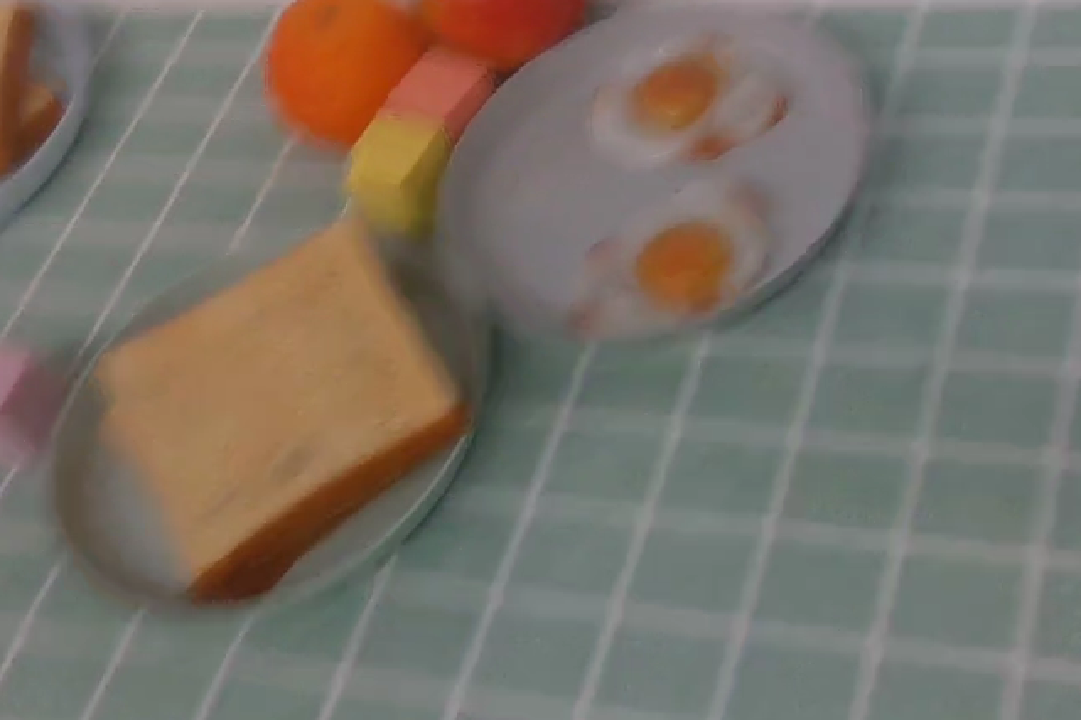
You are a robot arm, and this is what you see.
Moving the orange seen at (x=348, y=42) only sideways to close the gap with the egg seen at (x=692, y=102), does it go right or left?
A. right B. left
A.
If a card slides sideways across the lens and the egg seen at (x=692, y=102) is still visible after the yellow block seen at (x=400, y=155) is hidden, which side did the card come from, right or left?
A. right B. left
B.
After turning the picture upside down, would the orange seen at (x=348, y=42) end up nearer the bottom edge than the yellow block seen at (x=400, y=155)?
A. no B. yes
B.
